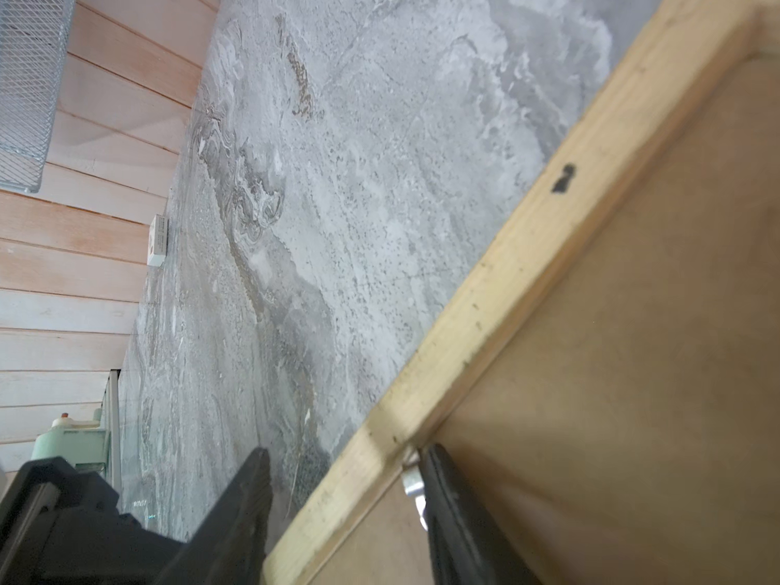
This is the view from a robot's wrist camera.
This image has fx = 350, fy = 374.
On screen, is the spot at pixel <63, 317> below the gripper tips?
no
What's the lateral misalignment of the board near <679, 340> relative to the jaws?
6.4 cm right
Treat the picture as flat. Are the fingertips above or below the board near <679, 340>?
below
